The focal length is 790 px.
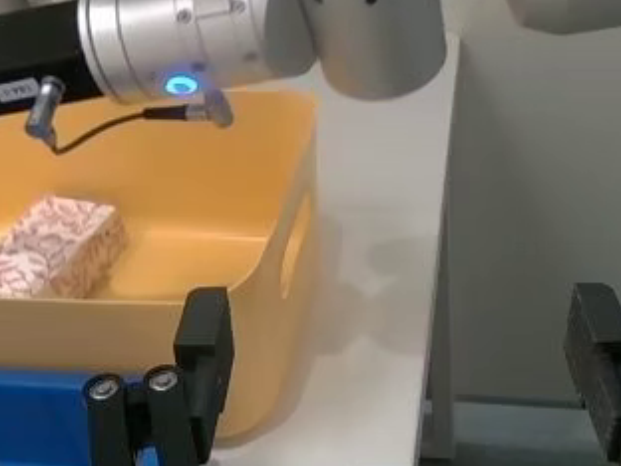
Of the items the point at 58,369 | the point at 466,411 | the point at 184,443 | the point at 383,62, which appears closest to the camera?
the point at 184,443

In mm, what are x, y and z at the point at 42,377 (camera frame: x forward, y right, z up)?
(395, -130, -70)

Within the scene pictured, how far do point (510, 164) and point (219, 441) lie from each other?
58.5 cm

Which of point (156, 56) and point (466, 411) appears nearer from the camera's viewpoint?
point (156, 56)

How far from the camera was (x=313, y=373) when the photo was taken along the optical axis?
18.72 inches

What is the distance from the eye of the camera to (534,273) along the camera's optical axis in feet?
3.326

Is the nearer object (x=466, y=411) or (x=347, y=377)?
(x=347, y=377)

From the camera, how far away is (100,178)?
0.527 meters

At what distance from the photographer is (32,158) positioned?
1.723 feet

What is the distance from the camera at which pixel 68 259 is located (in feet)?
1.591

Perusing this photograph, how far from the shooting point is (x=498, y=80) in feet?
2.775

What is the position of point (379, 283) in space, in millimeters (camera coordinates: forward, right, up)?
(533, 47, -34)

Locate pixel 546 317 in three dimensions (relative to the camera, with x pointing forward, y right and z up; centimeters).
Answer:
(106.1, 32.5, -11.6)

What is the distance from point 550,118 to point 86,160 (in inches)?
21.52

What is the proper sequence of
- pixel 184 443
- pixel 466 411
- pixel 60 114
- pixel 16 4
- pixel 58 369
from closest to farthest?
pixel 184 443 → pixel 58 369 → pixel 60 114 → pixel 16 4 → pixel 466 411

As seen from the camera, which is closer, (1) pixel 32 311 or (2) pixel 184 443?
(2) pixel 184 443

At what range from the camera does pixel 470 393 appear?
3.884 feet

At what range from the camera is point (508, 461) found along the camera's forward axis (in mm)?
1182

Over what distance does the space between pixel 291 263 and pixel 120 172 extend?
138 mm

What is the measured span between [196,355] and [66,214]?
0.373 metres

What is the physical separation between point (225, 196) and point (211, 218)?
0.068 ft

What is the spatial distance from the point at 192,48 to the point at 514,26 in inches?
22.49

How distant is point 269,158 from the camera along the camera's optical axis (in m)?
0.496
